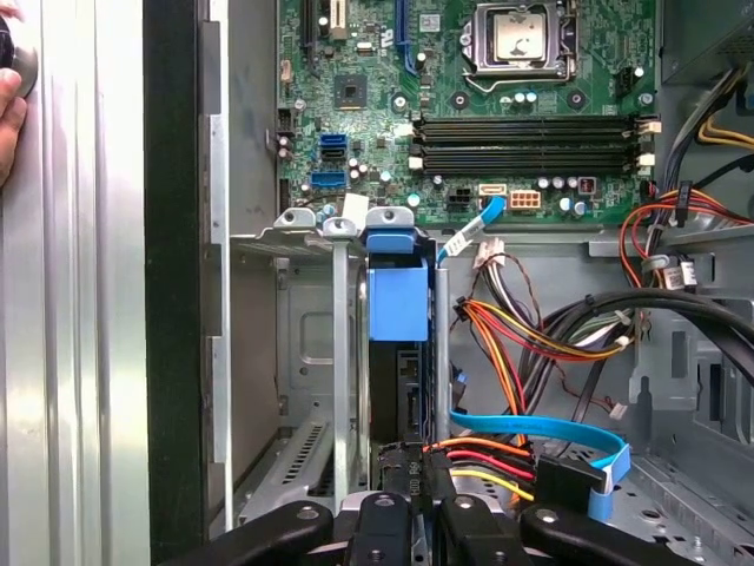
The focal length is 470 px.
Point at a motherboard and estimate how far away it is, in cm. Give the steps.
Position in the image: (436, 106)
Edges: (278, 113), (653, 113)
Span in pixels = 653 - 278 = 375 px
Actual span ≈ 24.5 cm
Depth = focal length × actual span / span in pixels = 470 × 24.5 / 375 = 30.7 cm
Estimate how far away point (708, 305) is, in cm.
21.8
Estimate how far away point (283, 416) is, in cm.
32.7
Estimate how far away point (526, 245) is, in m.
0.32
